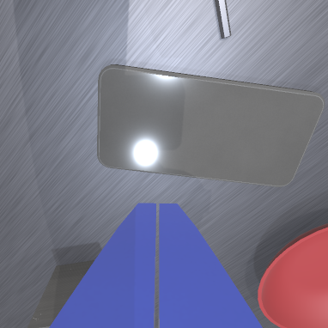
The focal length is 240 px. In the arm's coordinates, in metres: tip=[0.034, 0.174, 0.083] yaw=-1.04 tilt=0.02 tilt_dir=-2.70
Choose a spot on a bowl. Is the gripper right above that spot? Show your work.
Bowl: pixel (325, 278)
Where the gripper would land: (158, 129)
Offset right in the picture ≈ 0.155 m
Offset up in the picture ≈ -0.143 m
Picture right, in the arm's axes = (cos(yaw), sin(yaw)) = (cos(-1.04), sin(-1.04)) = (0.506, -0.862)
Picture up, in the arm's axes = (-sin(yaw), cos(yaw)) = (0.862, 0.506)
Move = offset right * picture right + offset up * picture up = 0.155 * (0.506, -0.862) + (-0.143) * (0.862, 0.506) = (-0.045, -0.206) m
New position = tip + move = (0.034, 0.174) + (-0.045, -0.206) = (-0.011, -0.032) m
Distance to move = sqrt((-0.045)^2 + (-0.206)^2) = 0.211 m
Lined up (within 0.02 m)? 0.211 >= 0.02, so no
